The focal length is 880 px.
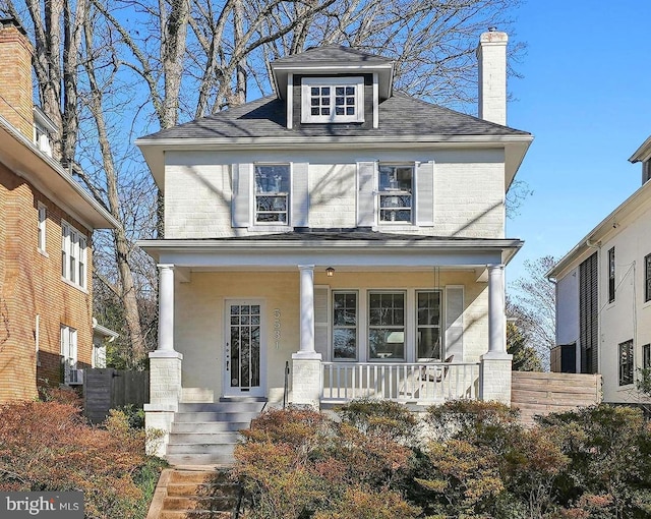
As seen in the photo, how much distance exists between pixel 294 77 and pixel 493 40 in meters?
4.66

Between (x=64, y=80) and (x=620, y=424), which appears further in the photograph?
(x=64, y=80)

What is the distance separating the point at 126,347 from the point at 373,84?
13.0 metres

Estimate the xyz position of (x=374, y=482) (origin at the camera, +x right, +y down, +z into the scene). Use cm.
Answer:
(68, 307, 1210)

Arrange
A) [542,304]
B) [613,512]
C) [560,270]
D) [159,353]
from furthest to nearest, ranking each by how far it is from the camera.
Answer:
[542,304]
[560,270]
[159,353]
[613,512]

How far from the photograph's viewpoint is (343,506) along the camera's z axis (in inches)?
427

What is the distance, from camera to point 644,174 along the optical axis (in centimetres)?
2239

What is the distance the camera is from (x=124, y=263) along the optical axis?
80.9ft

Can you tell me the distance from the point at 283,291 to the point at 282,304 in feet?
0.90

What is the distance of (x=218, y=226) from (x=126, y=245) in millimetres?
7962

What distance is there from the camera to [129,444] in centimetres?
1248

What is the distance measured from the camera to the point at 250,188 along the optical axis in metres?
17.8

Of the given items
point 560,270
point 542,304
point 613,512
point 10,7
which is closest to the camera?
point 613,512

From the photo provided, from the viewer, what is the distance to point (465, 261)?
16234 millimetres

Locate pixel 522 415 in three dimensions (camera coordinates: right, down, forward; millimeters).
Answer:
(3585, 2844, 16016)

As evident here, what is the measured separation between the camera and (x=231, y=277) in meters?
18.1

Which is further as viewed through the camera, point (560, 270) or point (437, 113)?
point (560, 270)

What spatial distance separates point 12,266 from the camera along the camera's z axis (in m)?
16.9

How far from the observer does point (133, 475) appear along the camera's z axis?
505 inches

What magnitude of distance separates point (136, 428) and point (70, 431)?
322 centimetres

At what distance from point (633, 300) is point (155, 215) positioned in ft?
47.3

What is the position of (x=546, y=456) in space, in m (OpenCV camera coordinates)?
(2.81, 2.50, 11.19)

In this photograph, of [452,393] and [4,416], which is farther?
[452,393]
